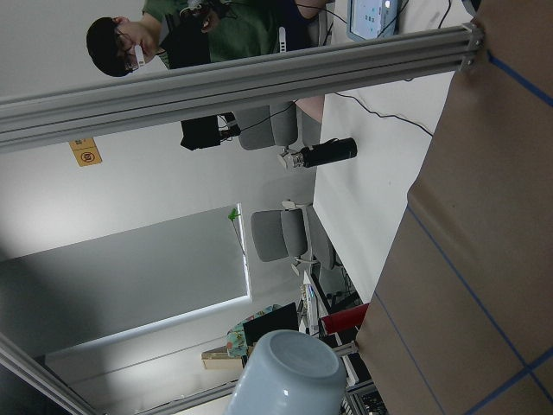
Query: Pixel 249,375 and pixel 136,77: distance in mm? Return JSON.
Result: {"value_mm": 391}
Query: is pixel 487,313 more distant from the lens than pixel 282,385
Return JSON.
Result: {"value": true}
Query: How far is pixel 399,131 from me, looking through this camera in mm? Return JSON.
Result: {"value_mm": 1081}
